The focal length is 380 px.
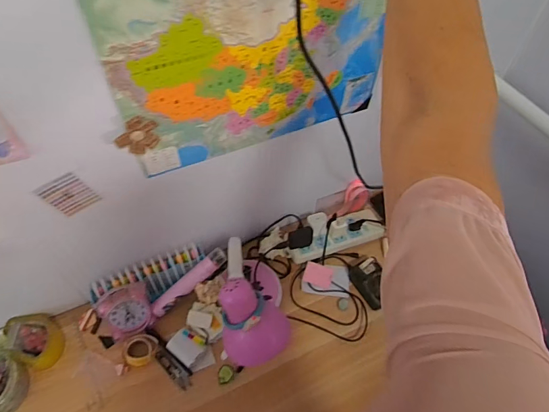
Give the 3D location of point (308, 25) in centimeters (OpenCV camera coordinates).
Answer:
(4.6, -24.5, 52.0)

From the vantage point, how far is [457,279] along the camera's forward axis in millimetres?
220

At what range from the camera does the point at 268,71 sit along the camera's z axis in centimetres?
55.4

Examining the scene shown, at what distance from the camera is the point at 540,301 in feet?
3.101

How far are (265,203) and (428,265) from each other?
65.3 cm

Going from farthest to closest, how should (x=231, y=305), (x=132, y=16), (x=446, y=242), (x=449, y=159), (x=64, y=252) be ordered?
(x=64, y=252) → (x=231, y=305) → (x=132, y=16) → (x=449, y=159) → (x=446, y=242)

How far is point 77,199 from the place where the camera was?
59.0 centimetres

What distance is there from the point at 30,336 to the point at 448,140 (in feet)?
2.711

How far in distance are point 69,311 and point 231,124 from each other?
1.868ft

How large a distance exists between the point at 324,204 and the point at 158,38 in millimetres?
546

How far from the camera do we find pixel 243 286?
22.37 inches

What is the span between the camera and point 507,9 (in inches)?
32.77

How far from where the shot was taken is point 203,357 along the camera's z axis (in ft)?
2.513

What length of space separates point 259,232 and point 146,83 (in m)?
0.482

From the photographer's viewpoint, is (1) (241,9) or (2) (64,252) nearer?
(1) (241,9)

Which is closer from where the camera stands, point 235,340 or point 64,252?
point 235,340

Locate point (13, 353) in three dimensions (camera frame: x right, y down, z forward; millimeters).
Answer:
(-482, 272, 704)

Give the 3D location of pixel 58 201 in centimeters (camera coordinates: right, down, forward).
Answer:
(-32.5, -0.6, 57.5)

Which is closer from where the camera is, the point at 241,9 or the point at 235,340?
the point at 241,9

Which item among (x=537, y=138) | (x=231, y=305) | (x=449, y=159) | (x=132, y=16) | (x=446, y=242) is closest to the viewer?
(x=446, y=242)

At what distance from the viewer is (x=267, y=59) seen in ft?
1.756

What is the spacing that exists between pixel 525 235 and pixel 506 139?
0.232m

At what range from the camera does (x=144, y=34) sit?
0.439 m
